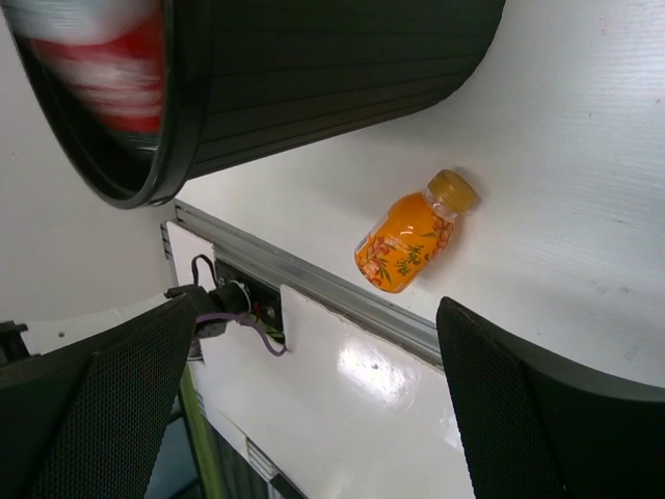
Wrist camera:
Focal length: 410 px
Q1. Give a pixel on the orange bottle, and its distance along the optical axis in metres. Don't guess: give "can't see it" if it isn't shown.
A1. column 406, row 237, 0.35 m

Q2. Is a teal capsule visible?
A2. no

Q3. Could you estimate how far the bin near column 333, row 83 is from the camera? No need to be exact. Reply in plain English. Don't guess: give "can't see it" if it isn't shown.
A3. The bin near column 333, row 83 has a depth from the camera of 0.20 m.

